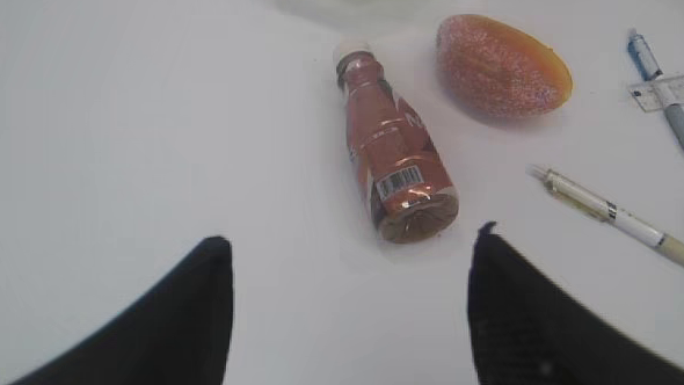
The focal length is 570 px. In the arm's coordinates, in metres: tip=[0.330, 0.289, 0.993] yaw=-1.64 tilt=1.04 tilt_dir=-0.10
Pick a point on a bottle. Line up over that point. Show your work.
Bottle: pixel (410, 197)
Spot straight below the gripper: below the image
Error right in the image ≈ 0.049 m
Error up in the image ≈ 0.132 m
Image right, in the arm's axes = (cos(yaw), sin(yaw)) = (cos(-1.64), sin(-1.64)) = (-0.069, -0.998)
Image up, in the arm's axes = (-sin(yaw), cos(yaw)) = (0.998, -0.069)
Move = error right × image right + error up × image up = 0.049 × (-0.069, -0.998) + 0.132 × (0.998, -0.069) = (0.128, -0.058) m
New position = tip + move = (0.330, 0.289) + (0.128, -0.058) = (0.458, 0.231) m
Distance to move = √(0.128² + (-0.058)²) = 0.141 m
Lined up already (within 0.02 m)? 0.141 ≥ 0.02, so no
